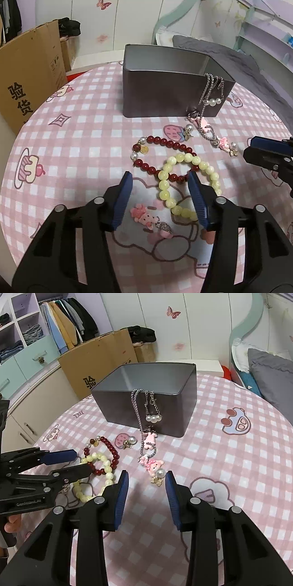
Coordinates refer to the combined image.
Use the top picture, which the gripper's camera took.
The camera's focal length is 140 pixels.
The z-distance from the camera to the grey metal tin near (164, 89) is 145 mm.
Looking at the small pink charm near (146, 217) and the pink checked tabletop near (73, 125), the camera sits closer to the small pink charm.
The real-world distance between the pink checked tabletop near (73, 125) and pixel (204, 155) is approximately 164 mm.
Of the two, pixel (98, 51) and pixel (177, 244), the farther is pixel (98, 51).
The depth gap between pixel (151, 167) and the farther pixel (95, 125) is 28 mm.
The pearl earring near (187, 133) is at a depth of 165 mm.
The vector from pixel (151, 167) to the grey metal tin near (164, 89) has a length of 85 mm.
